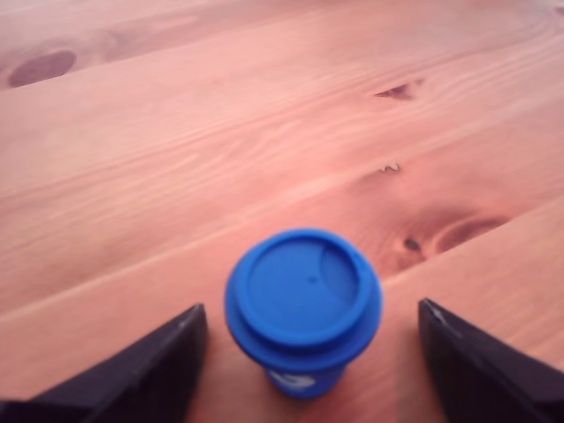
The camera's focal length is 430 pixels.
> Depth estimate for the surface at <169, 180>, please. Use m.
0.181 metres
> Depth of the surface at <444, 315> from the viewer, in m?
0.113 metres
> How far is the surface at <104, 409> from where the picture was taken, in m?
0.076 metres
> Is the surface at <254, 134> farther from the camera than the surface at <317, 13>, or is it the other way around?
the surface at <317, 13>
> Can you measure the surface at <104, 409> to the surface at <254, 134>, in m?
0.143 metres
